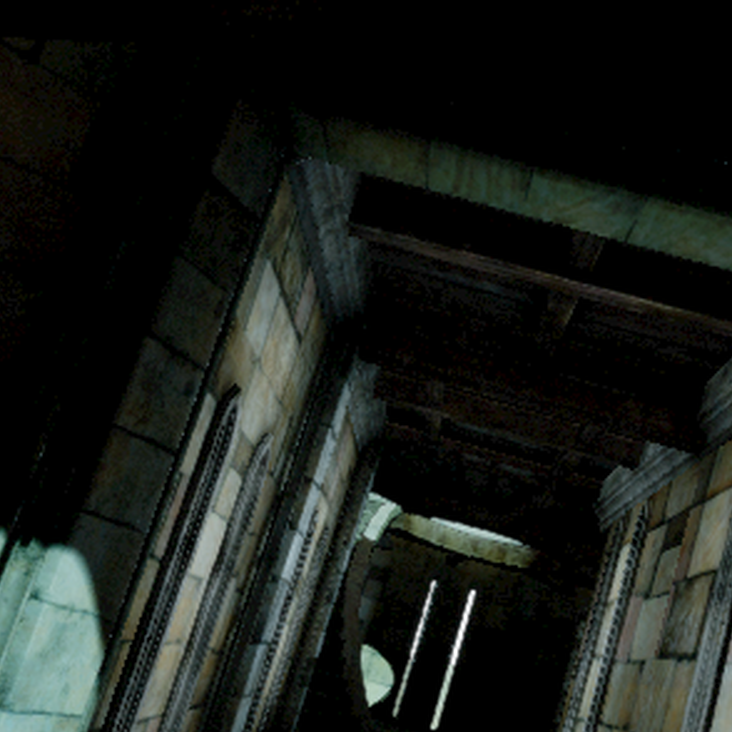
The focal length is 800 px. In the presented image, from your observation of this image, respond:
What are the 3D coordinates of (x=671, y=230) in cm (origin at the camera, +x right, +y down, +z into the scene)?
(133, -55, 357)

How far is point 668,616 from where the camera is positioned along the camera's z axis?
234 inches

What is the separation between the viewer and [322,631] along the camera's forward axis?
31.1ft

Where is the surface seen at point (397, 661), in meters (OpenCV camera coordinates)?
(0.73, 6.81, 17.32)

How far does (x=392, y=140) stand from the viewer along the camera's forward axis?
3.68 m

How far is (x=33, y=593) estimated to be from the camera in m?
2.90

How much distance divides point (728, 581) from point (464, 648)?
528 inches

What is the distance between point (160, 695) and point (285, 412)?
85.2 inches

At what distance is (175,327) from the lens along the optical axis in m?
3.35

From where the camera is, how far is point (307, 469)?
644 centimetres

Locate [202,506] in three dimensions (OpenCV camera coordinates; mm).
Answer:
(-902, 811, 4426)

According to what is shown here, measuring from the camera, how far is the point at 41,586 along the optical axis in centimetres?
291

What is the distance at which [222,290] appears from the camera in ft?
11.6

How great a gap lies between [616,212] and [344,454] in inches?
226

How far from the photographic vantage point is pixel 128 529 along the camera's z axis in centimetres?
316
